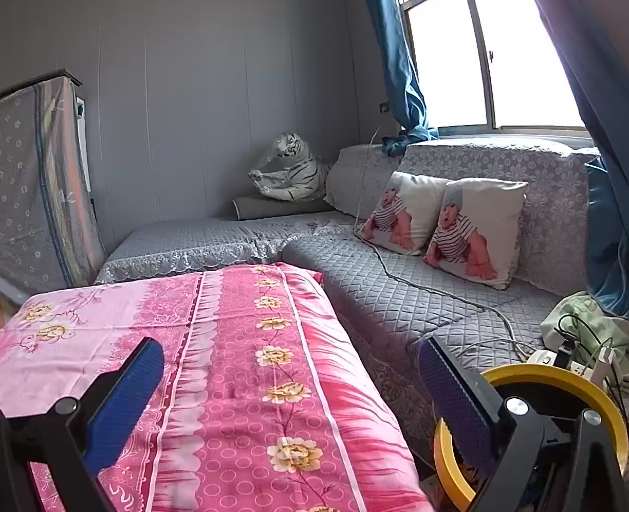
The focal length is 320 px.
Checking: how far is the spot at pixel [189, 511] from my camera right now? (Unit: feet) Leave out the unit. 0.6
Checking: how far is the spot at pixel [66, 170] from my camera right now? (Unit: feet) Leave out the unit. 4.8
Checking: how far is the spot at pixel [484, 113] from my camera right now? (Unit: feet) Leave out the unit. 5.1
